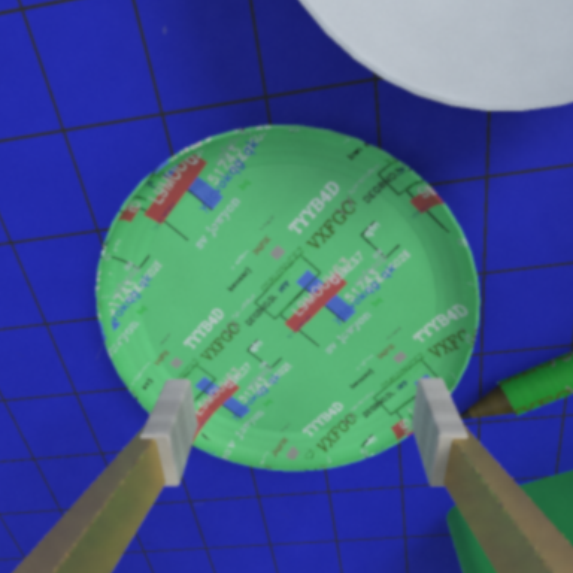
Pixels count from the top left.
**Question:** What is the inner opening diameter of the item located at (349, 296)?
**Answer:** 169 millimeters.

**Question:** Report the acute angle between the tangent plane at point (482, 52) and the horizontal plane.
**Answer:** 43°.

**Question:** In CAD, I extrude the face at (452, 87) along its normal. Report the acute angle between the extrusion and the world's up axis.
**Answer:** 63°.

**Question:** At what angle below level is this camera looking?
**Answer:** 67°.

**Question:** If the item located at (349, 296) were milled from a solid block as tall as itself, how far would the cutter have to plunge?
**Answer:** 13 millimeters.

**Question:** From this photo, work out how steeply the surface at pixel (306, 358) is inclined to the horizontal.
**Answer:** 0°.

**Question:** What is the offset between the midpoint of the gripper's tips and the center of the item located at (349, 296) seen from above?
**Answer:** 11 millimeters.

